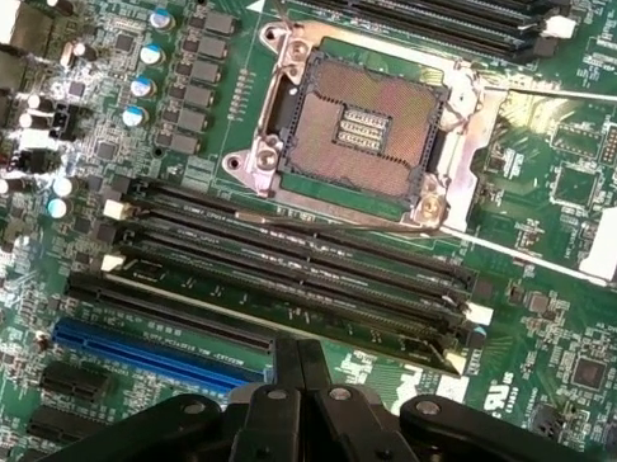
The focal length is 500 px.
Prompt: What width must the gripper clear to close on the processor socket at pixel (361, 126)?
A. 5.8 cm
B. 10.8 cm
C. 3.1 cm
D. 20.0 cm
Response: A. 5.8 cm

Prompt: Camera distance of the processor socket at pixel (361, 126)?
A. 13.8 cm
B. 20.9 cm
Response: B. 20.9 cm

